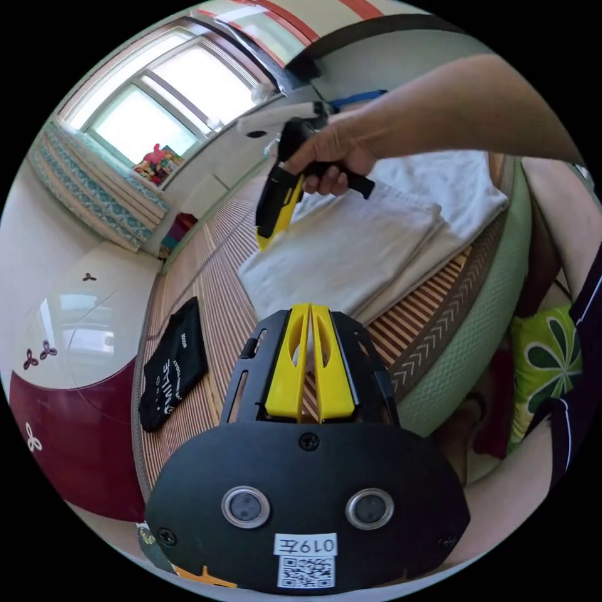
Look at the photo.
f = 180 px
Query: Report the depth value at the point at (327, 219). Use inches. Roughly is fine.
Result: Roughly 15 inches.
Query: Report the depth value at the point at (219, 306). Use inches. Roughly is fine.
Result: Roughly 22 inches.
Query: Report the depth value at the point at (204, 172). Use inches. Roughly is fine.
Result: Roughly 62 inches.
